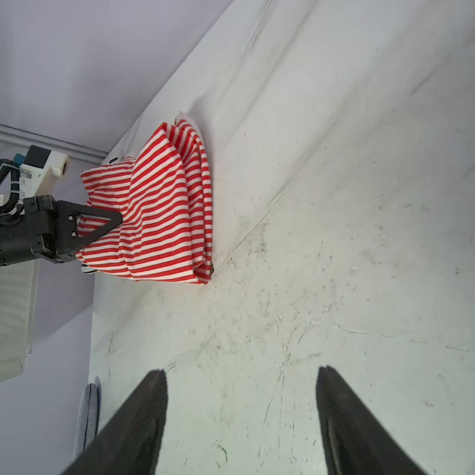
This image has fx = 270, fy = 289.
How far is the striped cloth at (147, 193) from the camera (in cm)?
32.4
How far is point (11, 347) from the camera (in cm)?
50.1
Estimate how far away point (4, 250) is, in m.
0.313
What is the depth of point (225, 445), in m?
0.247
